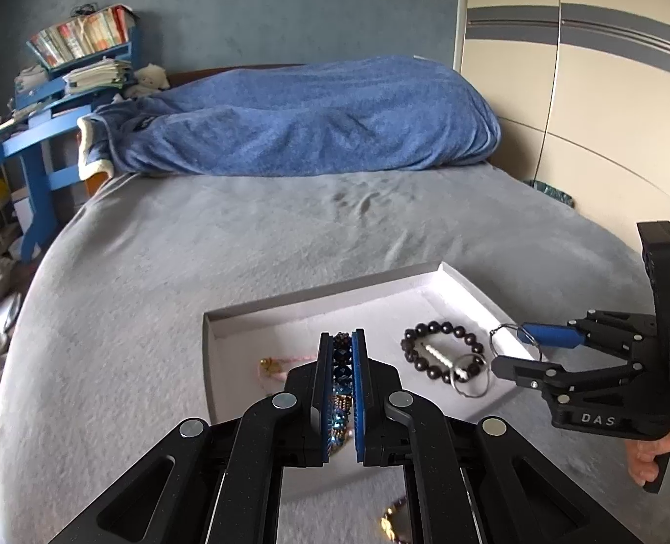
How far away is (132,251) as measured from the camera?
1.387ft

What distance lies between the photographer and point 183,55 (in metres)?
1.087

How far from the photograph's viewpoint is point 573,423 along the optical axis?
10.8 centimetres

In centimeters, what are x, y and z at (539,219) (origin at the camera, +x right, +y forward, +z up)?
(50.2, 61.0, 12.8)

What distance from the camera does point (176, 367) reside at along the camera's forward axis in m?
0.260

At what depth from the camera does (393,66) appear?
0.972m

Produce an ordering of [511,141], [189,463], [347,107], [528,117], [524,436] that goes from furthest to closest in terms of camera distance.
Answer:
[511,141], [528,117], [347,107], [524,436], [189,463]

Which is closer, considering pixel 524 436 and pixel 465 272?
pixel 524 436

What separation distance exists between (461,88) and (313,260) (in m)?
0.907

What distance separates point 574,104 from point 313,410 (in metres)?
1.618

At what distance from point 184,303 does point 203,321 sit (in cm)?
9.5

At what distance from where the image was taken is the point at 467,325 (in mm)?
321

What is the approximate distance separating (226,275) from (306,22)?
1.555 m

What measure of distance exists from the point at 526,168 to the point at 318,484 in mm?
1701

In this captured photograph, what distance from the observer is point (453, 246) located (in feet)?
1.587

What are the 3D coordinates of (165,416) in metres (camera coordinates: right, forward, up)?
(-0.150, 0.214, -0.128)

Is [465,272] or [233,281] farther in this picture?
[465,272]

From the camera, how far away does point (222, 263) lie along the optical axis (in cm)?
41.2

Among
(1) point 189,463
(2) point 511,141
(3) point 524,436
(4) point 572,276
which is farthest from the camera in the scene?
(2) point 511,141

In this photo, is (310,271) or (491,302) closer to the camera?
(491,302)

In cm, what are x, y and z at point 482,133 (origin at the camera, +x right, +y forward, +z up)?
(48.8, 84.4, 46.0)

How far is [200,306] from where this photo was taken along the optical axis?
0.337 meters

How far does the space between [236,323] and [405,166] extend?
76.0cm
